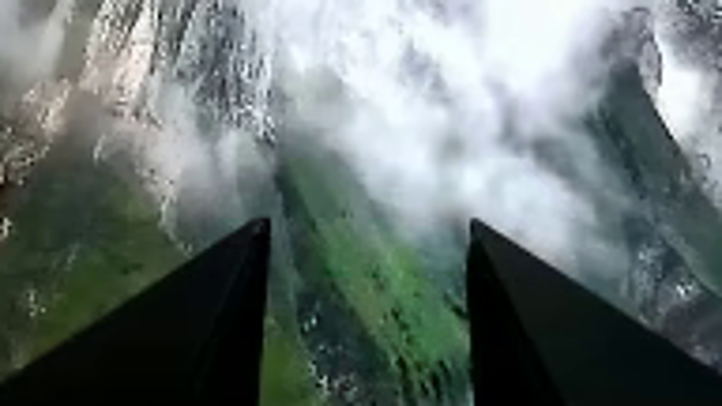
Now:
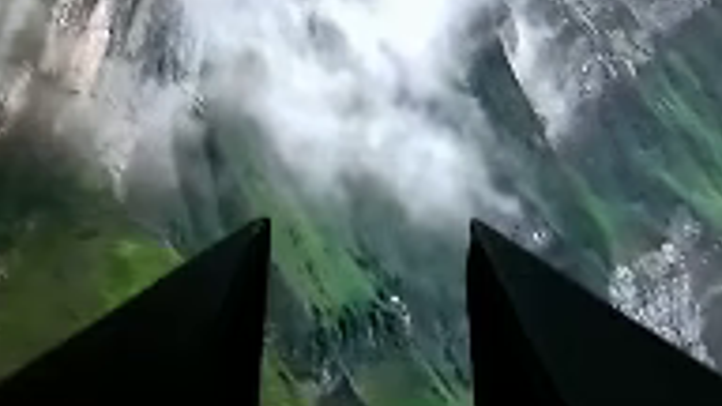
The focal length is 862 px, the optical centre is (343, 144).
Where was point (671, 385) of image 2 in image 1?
on the gripper
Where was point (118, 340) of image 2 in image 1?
on the gripper
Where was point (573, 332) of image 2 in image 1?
on the gripper
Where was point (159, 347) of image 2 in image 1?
on the gripper
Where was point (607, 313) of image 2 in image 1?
on the gripper
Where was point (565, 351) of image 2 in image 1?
on the gripper
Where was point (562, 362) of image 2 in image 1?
on the gripper
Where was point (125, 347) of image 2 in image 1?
on the gripper
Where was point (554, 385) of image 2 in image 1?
on the gripper
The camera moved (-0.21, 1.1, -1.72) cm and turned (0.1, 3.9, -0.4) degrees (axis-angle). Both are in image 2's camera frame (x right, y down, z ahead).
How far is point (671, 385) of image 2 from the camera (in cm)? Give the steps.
Match in image 1: it moves with the camera, so can't triangulate
Estimated depth ≈ 10.3 cm
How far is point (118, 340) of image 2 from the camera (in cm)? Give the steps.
Match in image 1: it moves with the camera, so can't triangulate
Estimated depth ≈ 11.3 cm
